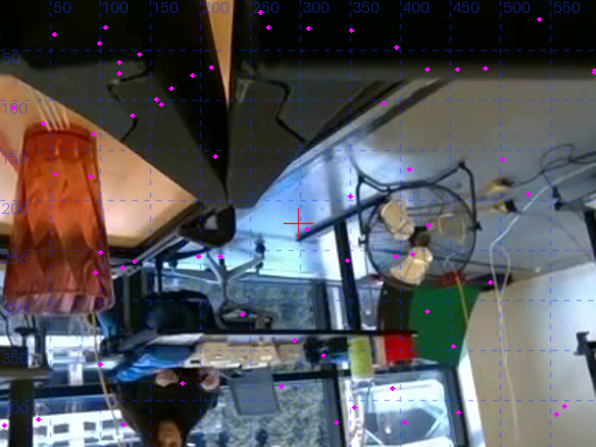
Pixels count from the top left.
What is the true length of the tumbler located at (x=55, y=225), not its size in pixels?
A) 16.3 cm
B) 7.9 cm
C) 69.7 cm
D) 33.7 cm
A) 16.3 cm

